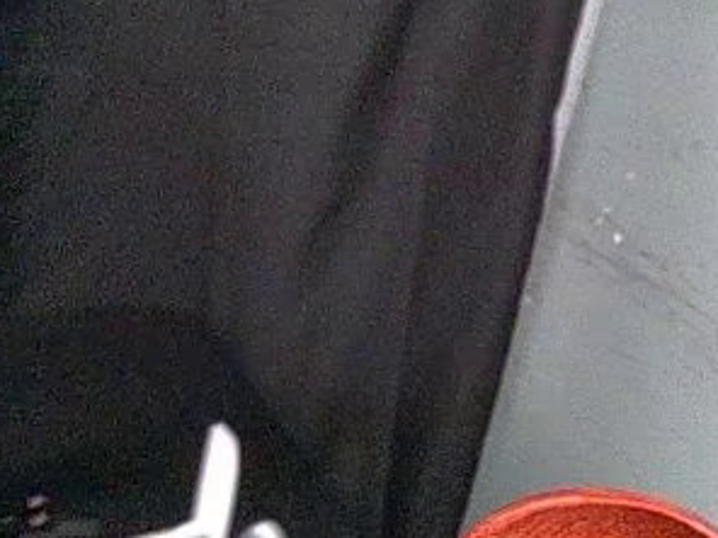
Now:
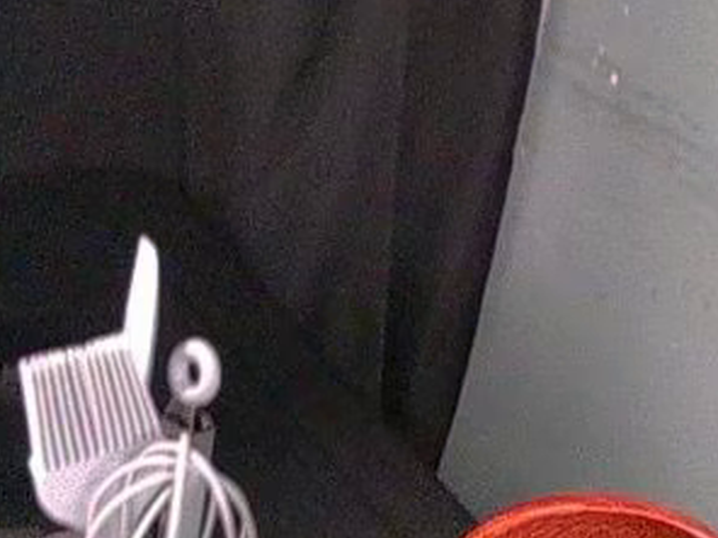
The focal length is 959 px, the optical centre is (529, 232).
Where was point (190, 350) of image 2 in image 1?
[258, 532]
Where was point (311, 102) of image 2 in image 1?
[332, 248]
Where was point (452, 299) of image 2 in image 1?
[456, 437]
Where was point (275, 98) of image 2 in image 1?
[298, 242]
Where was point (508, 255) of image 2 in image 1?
[511, 396]
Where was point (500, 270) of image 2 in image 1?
[503, 409]
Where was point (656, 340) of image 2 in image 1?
[653, 487]
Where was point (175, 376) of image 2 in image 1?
out of view
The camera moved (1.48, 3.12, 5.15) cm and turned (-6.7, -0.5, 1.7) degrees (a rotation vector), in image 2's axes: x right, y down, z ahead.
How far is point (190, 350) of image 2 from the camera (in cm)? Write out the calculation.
Match in image 1: (258, 532)
Lens distortion: small
With the camera's turn undone = (258, 532) rotated by (6.7, 0.5, -1.7) degrees = (282, 420)
Disparity in x = 282 - 190 = 92 px
Pixels from centre = 282 - 529 = -247 px
Depth = (focal length · move right - pixels from centre · move ahead) / disparity = (959 · 1.48 - (-247) · 5.15) / 92 = (1419.32 - (-1272.05)) / 92 = 2691.37 / 92 = 29.3 cm
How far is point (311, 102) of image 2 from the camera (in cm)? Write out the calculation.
Match in image 1: (332, 248)
Lens distortion: small
With the camera's turn undone = (332, 248) rotated by (6.7, 0.5, -1.7) degrees = (339, 141)
Disparity in y = 141 - 102 = 39 px
Pixels from centre = 141 - 232 = -91 px
Depth = (focal length · move down - pixels from centre · move ahead) / disparity = (959 · 3.12 - (-91) · 5.15) / 39 = (2992.08 - (-468.65)) / 39 = 3460.73 / 39 = 88.7 cm
